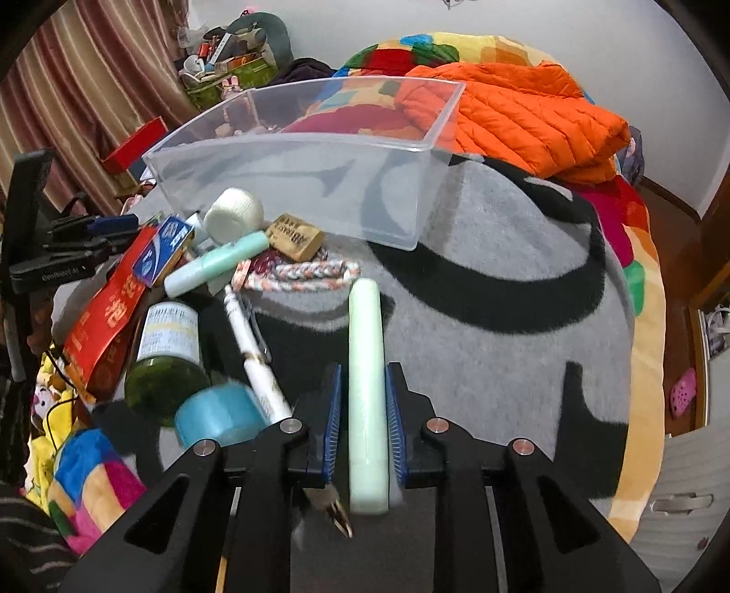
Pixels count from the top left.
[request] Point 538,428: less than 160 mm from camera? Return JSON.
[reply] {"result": true}
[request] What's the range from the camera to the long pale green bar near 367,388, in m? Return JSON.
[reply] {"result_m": 0.110}
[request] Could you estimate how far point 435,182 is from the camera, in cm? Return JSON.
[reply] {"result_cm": 16.5}
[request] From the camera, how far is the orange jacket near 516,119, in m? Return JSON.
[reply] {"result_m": 0.320}
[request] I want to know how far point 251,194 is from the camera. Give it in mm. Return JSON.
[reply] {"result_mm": 182}
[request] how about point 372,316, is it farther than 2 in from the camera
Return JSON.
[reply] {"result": true}
